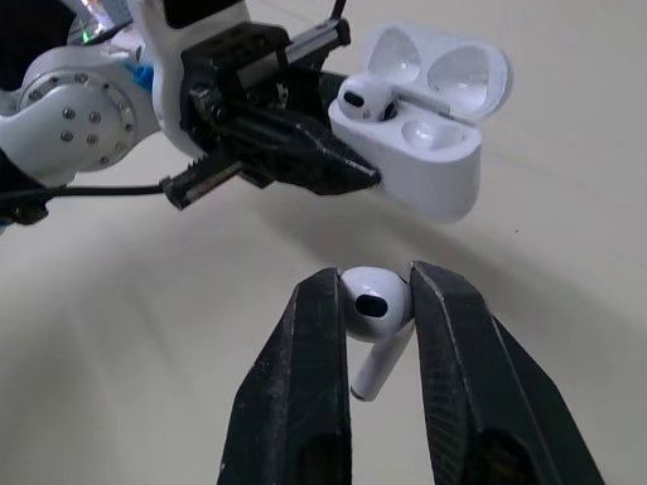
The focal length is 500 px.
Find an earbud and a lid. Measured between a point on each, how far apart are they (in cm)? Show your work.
Earbud: at (366, 98), depth ≈ 16.5 cm
Lid: at (450, 73), depth ≈ 16.1 cm
Difference across the image ≈ 2.8 cm
Depth difference = 16.5 - 16.1 = 0.4 cm
Total distance = sqrt(difference across the image^2 + depth difference^2) = sqrt(2.8^2 + 0.4^2) = 2.8 cm
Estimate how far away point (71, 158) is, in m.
0.260
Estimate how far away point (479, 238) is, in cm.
29.6
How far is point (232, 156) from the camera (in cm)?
21.5
